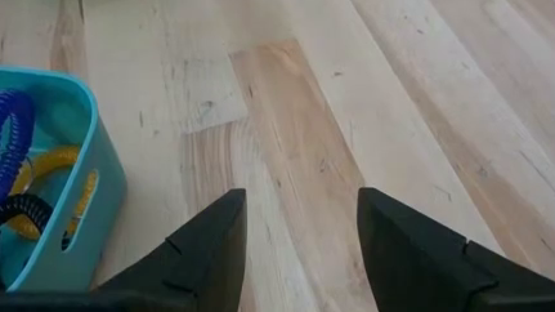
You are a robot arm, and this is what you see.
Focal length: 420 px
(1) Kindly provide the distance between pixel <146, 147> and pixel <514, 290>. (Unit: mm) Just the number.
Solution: 195
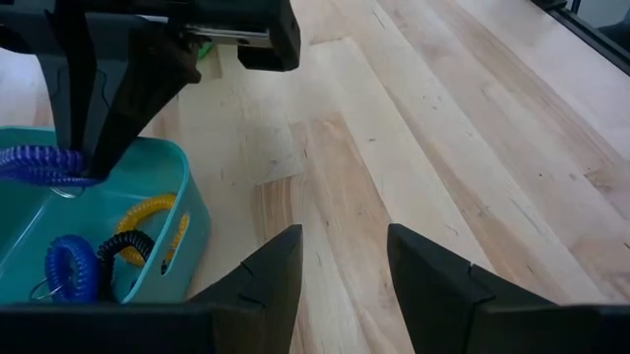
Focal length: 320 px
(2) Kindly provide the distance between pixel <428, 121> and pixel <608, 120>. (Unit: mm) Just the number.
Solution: 130
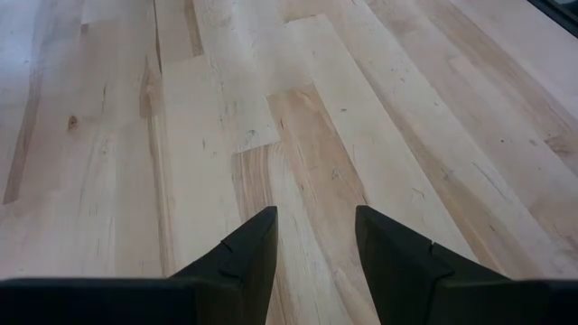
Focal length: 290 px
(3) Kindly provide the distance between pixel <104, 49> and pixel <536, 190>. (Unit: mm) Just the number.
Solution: 402
